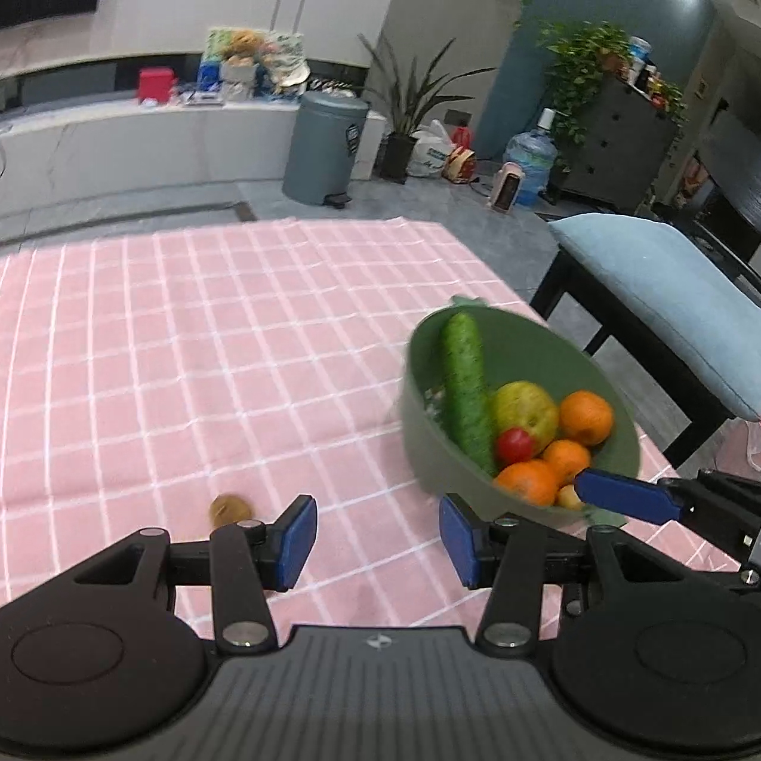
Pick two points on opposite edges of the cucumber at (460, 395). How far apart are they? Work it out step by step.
Physical size ≈ 3.2 cm
Edges: (445, 398), (488, 392)
Apparent size = √((488 - 445)² + (398 - 392)²) = 43 px
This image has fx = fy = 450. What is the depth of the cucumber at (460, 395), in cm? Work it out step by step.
Depth = focal length · physical size / apparent size = 450 · 3.2 / 43 = 33.5 cm
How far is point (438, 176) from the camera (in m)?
2.053
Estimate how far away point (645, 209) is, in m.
2.934
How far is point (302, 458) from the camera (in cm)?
30.7
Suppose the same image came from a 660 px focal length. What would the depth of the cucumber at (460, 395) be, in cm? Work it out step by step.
Depth = focal length · physical size / apparent size = 660 · 3.2 / 43 = 49.1 cm
